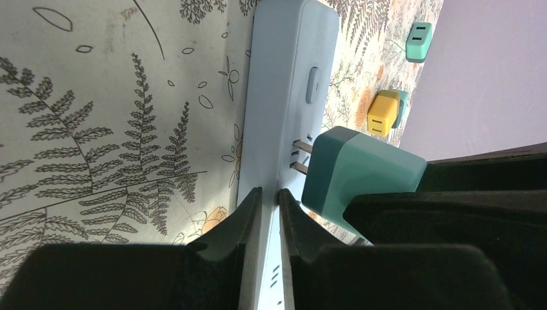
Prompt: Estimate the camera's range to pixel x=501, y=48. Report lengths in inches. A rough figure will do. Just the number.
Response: 23

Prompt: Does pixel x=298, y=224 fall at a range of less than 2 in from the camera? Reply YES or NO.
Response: NO.

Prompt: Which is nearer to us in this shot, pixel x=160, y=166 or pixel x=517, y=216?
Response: pixel x=517, y=216

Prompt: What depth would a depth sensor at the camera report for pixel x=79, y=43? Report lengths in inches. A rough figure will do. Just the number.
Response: 3

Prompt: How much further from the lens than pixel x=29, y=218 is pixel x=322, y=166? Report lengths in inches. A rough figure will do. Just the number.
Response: 2

